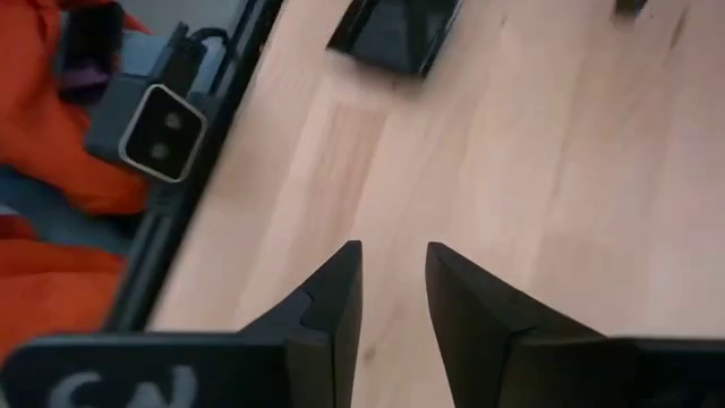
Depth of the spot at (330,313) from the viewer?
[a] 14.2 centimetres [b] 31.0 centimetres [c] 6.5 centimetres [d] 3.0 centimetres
[c] 6.5 centimetres
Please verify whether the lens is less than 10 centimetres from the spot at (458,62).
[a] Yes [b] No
[b] No
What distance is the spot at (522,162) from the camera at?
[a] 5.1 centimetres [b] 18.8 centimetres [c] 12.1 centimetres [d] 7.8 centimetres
[b] 18.8 centimetres
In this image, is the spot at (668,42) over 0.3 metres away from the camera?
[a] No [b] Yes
[a] No
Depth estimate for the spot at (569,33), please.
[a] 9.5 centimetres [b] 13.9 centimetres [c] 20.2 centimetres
[c] 20.2 centimetres
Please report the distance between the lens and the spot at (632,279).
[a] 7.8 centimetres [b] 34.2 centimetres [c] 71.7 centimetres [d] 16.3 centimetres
[d] 16.3 centimetres
